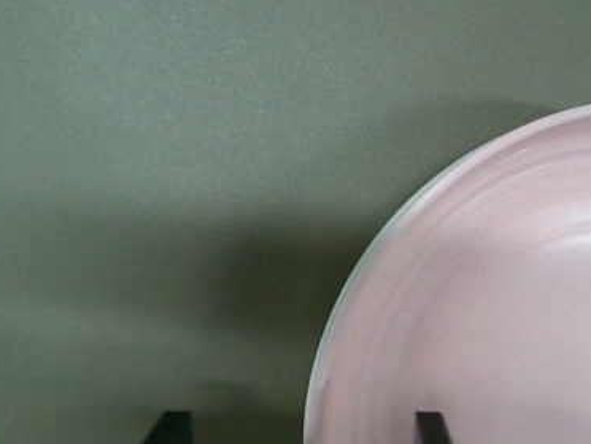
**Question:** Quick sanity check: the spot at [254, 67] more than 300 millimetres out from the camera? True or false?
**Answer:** False.

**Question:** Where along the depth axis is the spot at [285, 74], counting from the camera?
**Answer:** 191 millimetres.

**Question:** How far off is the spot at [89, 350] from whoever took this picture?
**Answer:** 197 millimetres.

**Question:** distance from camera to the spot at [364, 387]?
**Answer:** 188 millimetres.

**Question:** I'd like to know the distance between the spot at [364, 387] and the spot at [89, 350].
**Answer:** 86 millimetres.

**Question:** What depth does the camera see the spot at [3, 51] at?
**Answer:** 186 millimetres.

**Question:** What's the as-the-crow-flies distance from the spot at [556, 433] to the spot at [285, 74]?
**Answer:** 148 millimetres.

